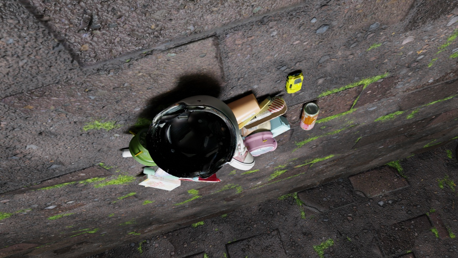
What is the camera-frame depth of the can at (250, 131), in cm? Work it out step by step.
Opposite edges: (241, 133), (271, 124)
Physical size across the view ≈ 11.0 cm
Size in pixels = √((271 − 241)² + (133 − 124)²) = 31 px
Focal length ≈ 330 px
Depth = focal length × physical size / size in pixels = 330 × 11.0 / 31 = 117.1 cm
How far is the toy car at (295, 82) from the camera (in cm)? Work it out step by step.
Opposite edges: (294, 73), (294, 93)
Physical size across the view ≈ 5.9 cm
Size in pixels = 93 − 73 = 20 px
Depth = focal length × physical size / size in pixels = 330 × 5.9 / 20 = 97.4 cm
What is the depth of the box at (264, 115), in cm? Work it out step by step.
Opposite edges: (244, 126), (286, 108)
Physical size across the view ≈ 15.0 cm
Size in pixels = √((286 − 244)² + (126 − 108)²) = 46 px
Depth = focal length × physical size / size in pixels = 330 × 15.0 / 46 = 107.6 cm
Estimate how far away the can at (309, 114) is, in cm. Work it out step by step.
Opposite edges: (314, 102), (303, 129)
Physical size across the view ≈ 10.9 cm
Size in pixels = √((314 − 303)² + (129 − 102)²) = 29 px
Depth = focal length × physical size / size in pixels = 330 × 10.9 / 29 = 124.0 cm
